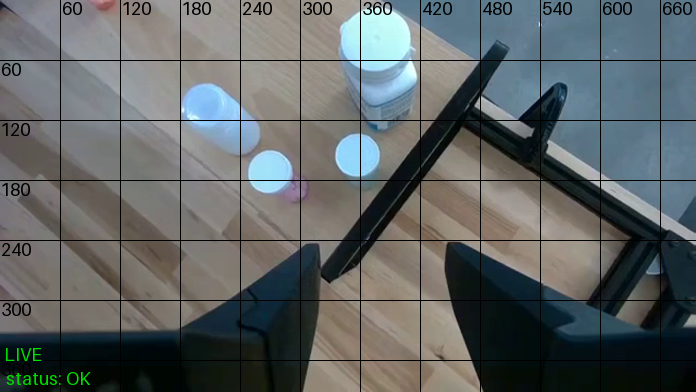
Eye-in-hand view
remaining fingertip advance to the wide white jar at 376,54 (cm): 11
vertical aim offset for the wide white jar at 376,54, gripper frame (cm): 6 up
